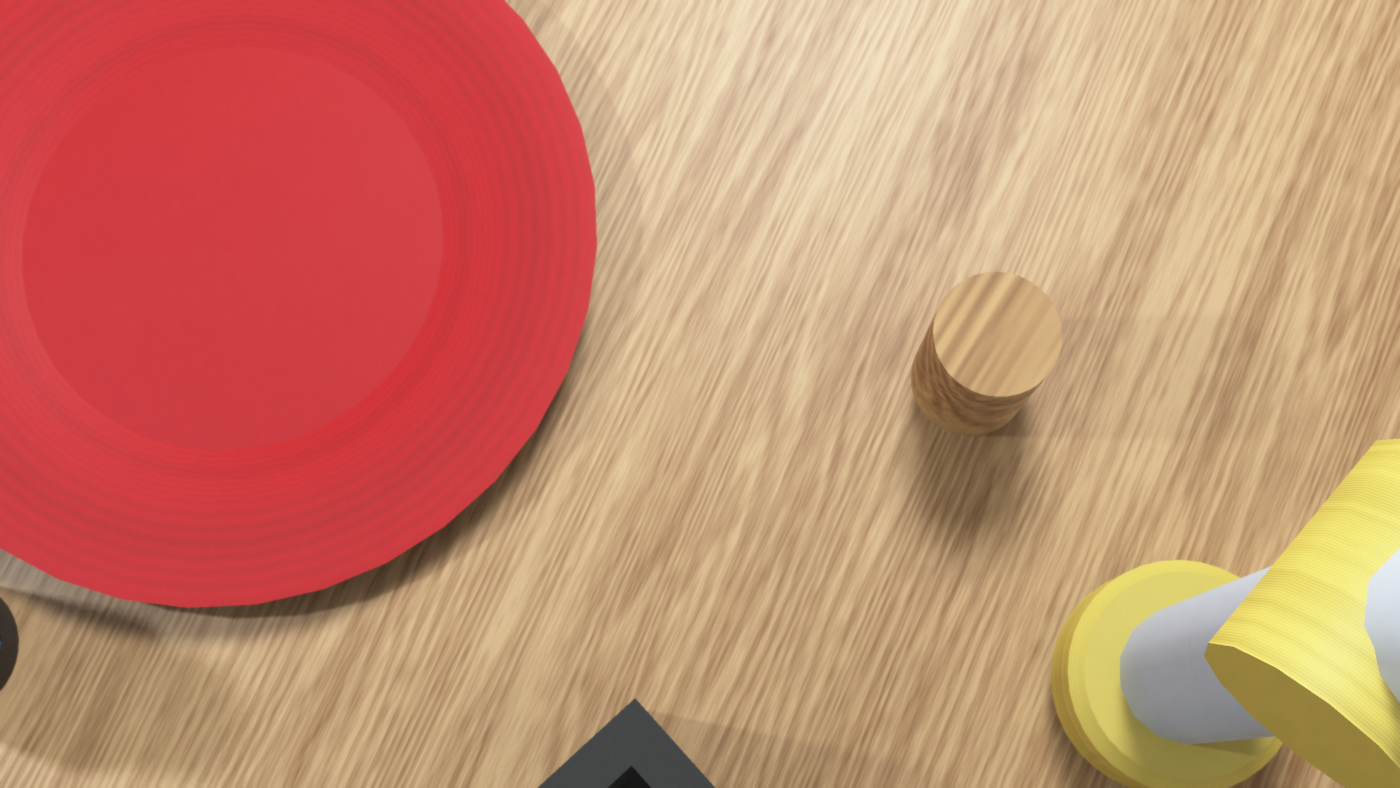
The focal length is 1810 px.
what is distance of the plate @ 274,282 to the camera Answer: 58.9 cm
Estimate depth: the surface at 1211,262. Answer: 59.3 cm
Range to the surface at 610,161? Answer: 60.1 cm
What distance separates the cylinder @ 985,353 from the camera? Answer: 52.6 cm
What's farther from the viewpoint: the surface at 556,55 or the surface at 1035,322? Answer: The surface at 556,55
